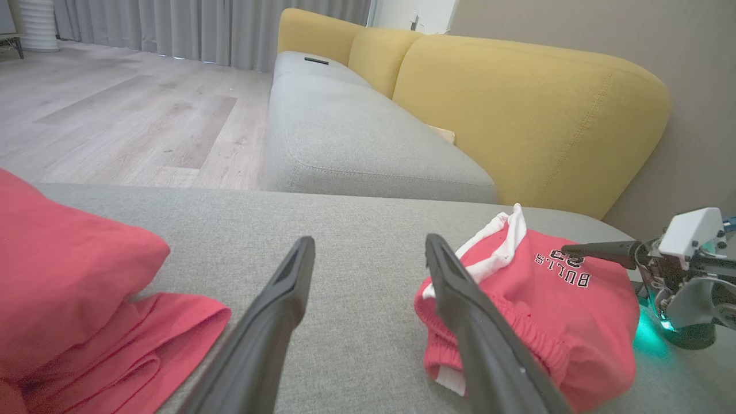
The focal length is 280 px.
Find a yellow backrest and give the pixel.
column 517, row 114
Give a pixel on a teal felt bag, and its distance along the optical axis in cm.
Can't see any teal felt bag.
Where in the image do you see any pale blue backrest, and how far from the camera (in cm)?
No pale blue backrest in view.
